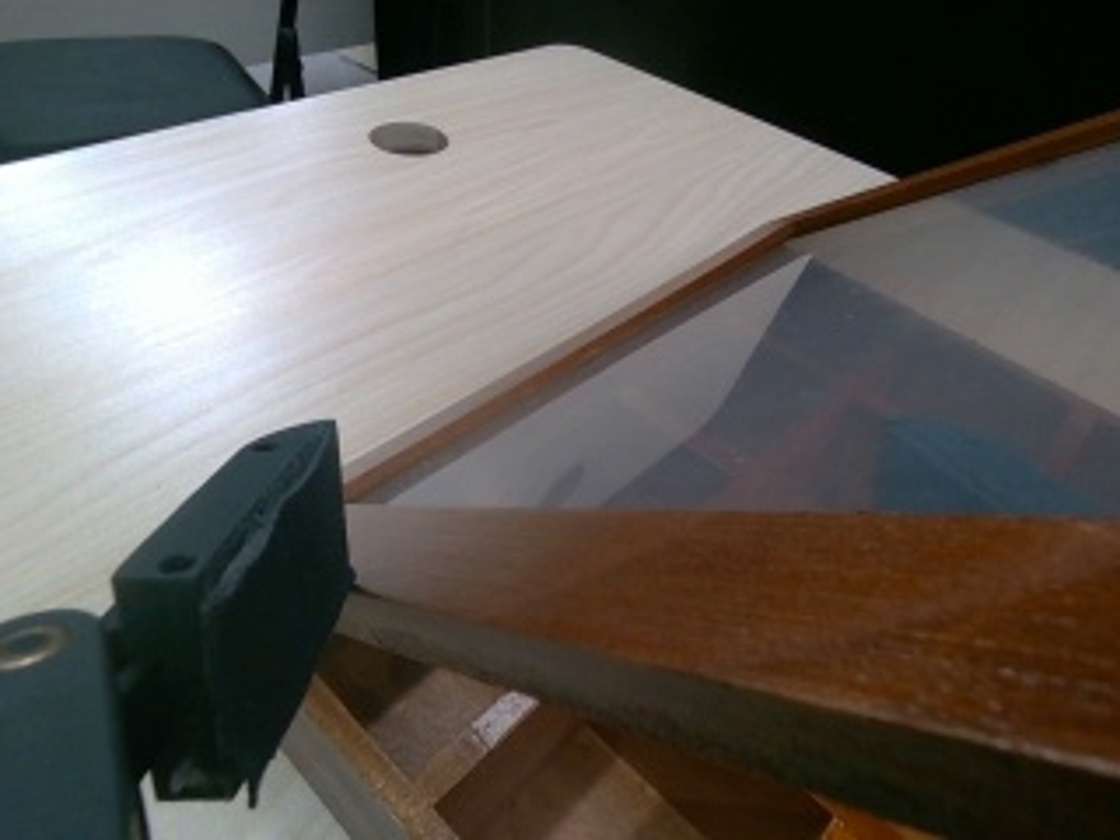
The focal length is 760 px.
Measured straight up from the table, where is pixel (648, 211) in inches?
0.0

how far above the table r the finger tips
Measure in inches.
4.9

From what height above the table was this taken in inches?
8.1

